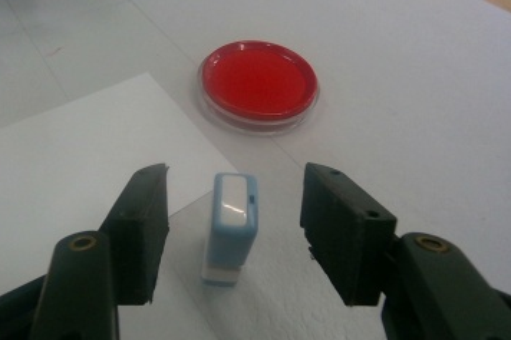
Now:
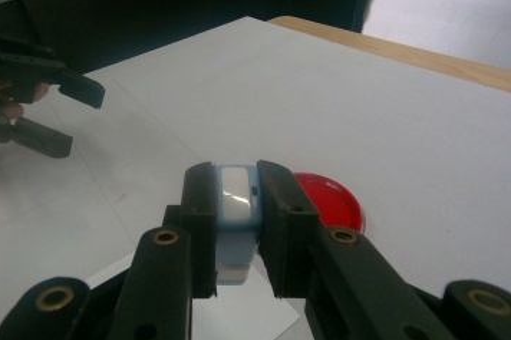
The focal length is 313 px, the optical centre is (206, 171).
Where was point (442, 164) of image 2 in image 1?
[404, 58]
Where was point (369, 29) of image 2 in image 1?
out of view
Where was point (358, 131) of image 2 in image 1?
[328, 17]
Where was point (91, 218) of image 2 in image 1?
[17, 68]
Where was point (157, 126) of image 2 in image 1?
out of view
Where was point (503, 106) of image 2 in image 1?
[473, 14]
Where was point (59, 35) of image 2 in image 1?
out of view
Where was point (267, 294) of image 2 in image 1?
[208, 155]
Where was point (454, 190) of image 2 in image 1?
[409, 81]
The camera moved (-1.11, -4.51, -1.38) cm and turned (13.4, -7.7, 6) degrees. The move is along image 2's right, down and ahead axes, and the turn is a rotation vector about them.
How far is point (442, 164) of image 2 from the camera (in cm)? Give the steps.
Same point in image 1: (404, 58)
Lens distortion: small
Without the rotation = (404, 58) rotated by (-13.4, 7.7, -6) degrees = (443, 106)
Shift in y = 106 − 164 = -58 px
Pixels from centre = 106 − 171 = -65 px
Depth = (focal length × move down − pixels from centre × move ahead) ÷ shift = (313 × (-4.51) − (-65) × (-1.38)) ÷ (-58) = (-1411.63 − 89.7) ÷ (-58) = -1501.33 ÷ (-58) = 25.9 cm
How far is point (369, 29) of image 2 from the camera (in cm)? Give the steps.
Same point in image 1: out of view, so can't triangulate
Estimated depth ≈ 148.9 cm
